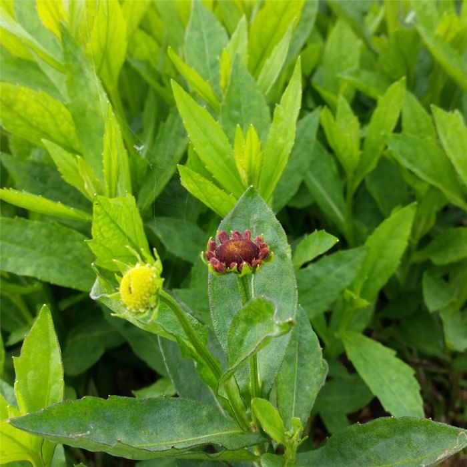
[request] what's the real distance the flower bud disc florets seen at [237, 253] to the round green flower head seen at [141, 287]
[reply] 3.1 centimeters
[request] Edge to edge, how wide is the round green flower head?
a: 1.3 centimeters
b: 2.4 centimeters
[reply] a: 1.3 centimeters
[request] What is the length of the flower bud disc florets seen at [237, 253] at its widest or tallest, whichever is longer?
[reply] 1.9 centimeters
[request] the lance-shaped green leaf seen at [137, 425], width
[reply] 1.8 centimeters
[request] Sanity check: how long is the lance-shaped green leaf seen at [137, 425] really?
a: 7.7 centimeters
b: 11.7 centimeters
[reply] a: 7.7 centimeters
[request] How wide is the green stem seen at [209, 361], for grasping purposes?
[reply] 0.3 centimeters
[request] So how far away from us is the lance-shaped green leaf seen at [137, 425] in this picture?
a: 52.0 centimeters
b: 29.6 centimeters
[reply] b: 29.6 centimeters
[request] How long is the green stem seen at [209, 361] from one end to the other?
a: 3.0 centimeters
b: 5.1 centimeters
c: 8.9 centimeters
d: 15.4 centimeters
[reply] b: 5.1 centimeters
